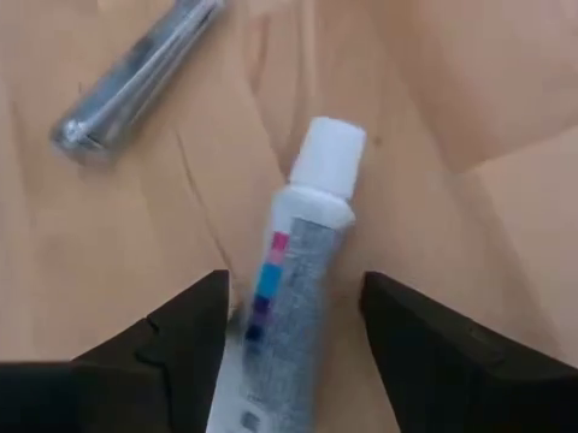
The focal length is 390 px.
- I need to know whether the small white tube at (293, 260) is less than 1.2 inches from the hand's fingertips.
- yes
